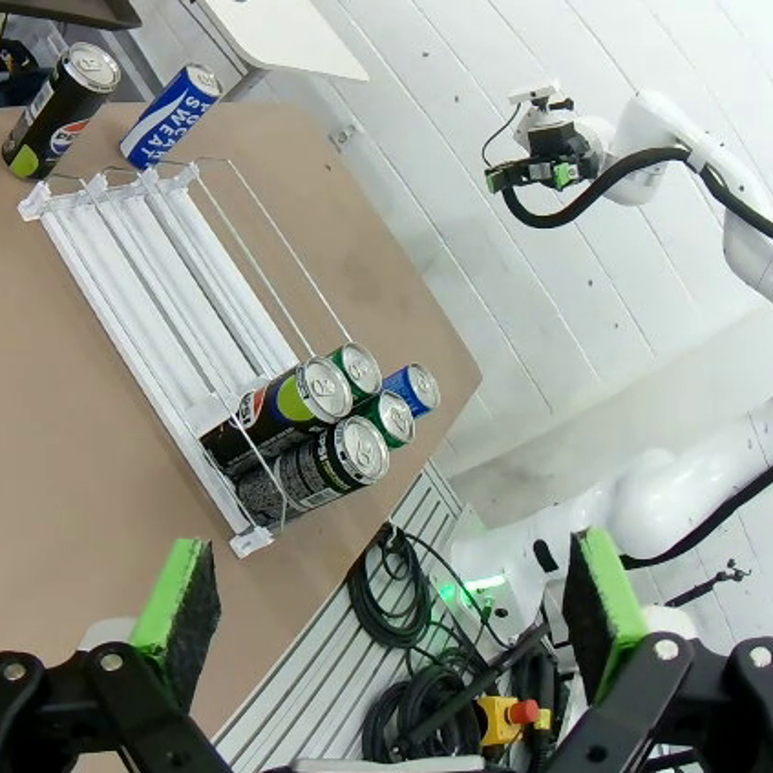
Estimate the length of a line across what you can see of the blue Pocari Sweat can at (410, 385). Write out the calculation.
True size ≈ 5.2 cm
Opposite edges: (396, 371), (434, 408)
Size in pixels = √((434 − 396)² + (408 − 371)²) = 53 px
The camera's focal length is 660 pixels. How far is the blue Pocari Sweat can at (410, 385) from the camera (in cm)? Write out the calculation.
Distance = focal length × true size / size in pixels = 660 × 5.2 / 53 = 64.8 cm
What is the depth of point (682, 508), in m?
0.763
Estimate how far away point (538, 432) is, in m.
2.066
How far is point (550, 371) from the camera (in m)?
2.006
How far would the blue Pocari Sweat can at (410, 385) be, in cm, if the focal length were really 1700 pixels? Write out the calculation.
Distance = focal length × true size / size in pixels = 1700 × 5.2 / 53 = 166.8 cm
